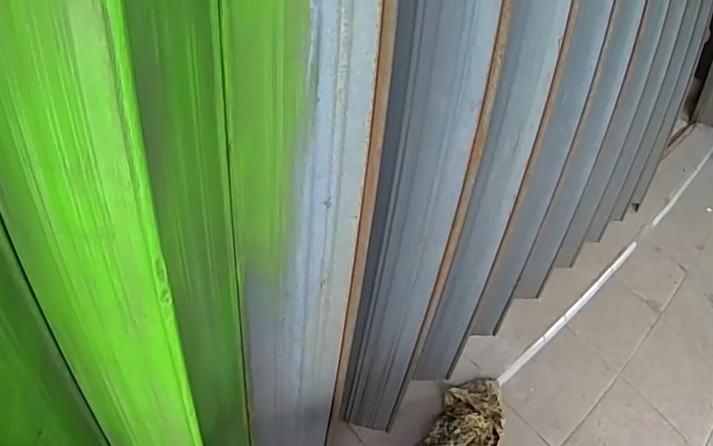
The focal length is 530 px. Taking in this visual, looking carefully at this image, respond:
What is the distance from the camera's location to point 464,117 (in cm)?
48.2

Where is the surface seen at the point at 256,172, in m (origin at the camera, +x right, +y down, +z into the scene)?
(-0.073, -0.038, 0.382)

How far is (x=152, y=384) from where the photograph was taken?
0.374 m

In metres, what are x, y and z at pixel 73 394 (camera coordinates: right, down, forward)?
(-0.240, 0.144, 0.381)

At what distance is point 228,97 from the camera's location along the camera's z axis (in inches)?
13.29

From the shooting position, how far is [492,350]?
3.296 feet

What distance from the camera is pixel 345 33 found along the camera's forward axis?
32.8cm

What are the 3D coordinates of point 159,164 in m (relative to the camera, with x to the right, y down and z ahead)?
(-0.107, -0.034, 0.274)

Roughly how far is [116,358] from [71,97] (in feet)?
0.720

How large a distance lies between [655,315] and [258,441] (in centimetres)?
107.6

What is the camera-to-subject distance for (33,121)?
0.760ft

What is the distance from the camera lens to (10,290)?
11.38 inches

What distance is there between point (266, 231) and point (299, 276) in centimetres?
6.1

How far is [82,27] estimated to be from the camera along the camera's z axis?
0.653 feet

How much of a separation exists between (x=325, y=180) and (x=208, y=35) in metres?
0.146

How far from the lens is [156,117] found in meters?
0.256
